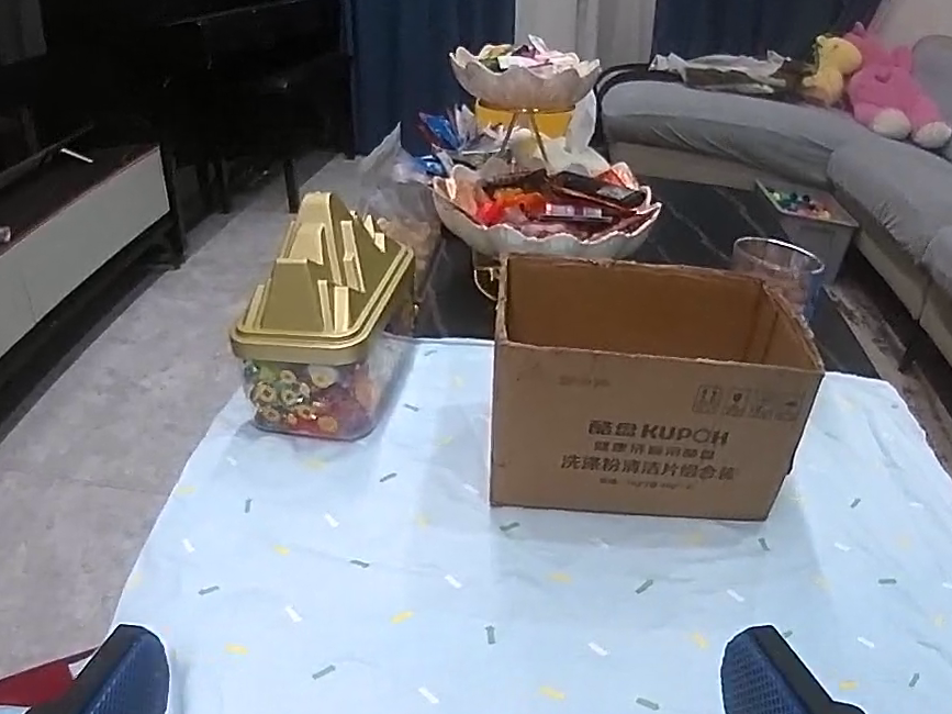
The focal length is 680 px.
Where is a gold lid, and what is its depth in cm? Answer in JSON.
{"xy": [339, 275], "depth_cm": 56.0}
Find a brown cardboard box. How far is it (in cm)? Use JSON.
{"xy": [645, 389], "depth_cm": 44.1}
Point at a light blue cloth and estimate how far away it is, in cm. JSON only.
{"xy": [437, 696], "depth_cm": 39.9}
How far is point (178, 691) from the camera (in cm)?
39.6
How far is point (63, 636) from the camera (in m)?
0.891
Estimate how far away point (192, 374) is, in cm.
143.6
